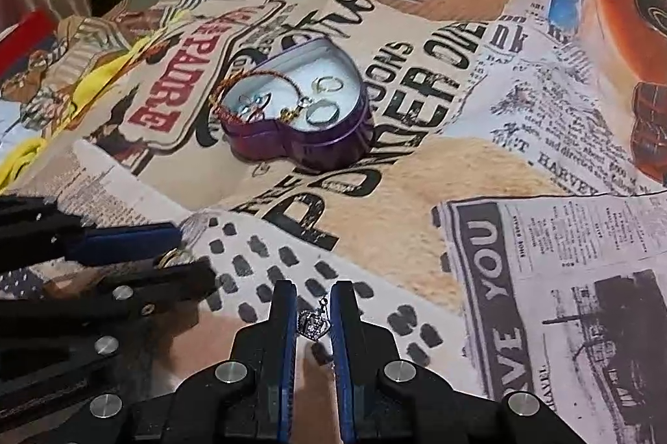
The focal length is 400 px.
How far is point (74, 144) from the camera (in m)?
0.30
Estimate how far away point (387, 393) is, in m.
0.07
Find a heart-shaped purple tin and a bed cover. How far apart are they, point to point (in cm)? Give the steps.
Heart-shaped purple tin: pixel (331, 134), depth ≈ 23.3 cm
Bed cover: pixel (547, 222), depth ≈ 19.3 cm
Offset in the image plane ≈ 12.9 cm
Depth offset = 23.3 - 19.3 = 4.0 cm
Distance = √(offset in the image plane² + depth offset²) = √(12.9² + 4.0²) = 13.5 cm
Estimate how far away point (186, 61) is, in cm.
34.5
